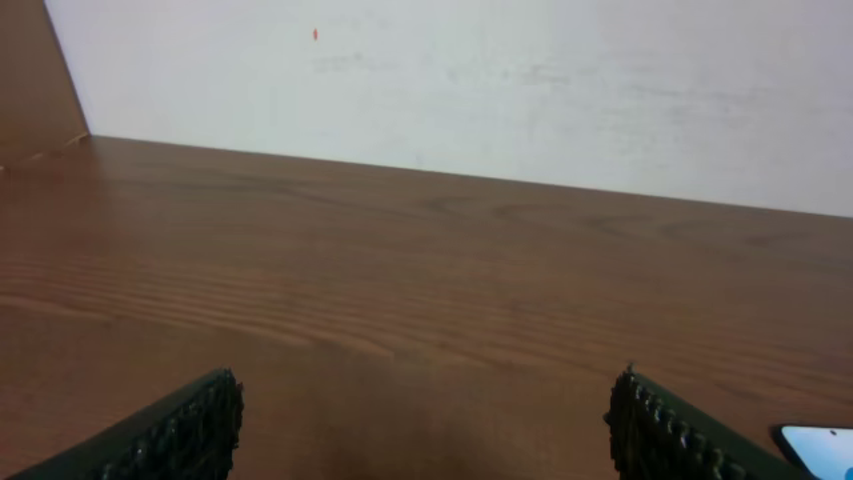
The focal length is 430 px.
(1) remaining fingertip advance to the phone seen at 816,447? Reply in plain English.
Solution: The forward distance from the fingertips along the gripper's pointing direction to the phone seen at 816,447 is 4.6 inches.
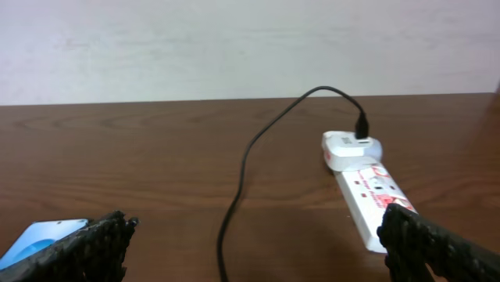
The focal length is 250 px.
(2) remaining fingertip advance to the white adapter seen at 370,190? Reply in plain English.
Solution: The forward distance from the fingertips along the gripper's pointing direction to the white adapter seen at 370,190 is 7.0 inches.
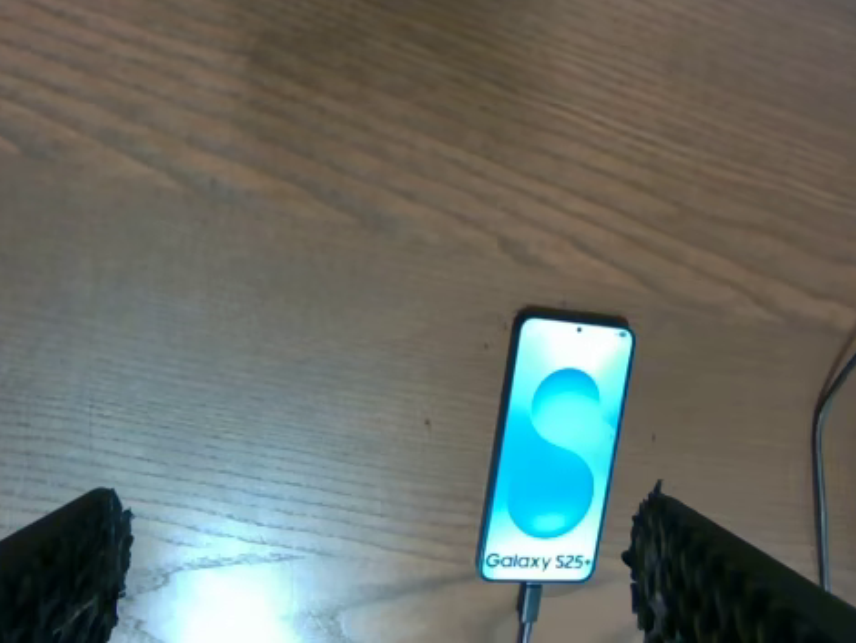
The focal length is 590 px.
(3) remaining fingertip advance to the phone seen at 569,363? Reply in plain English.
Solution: The forward distance from the fingertips along the gripper's pointing direction to the phone seen at 569,363 is 8.6 inches.
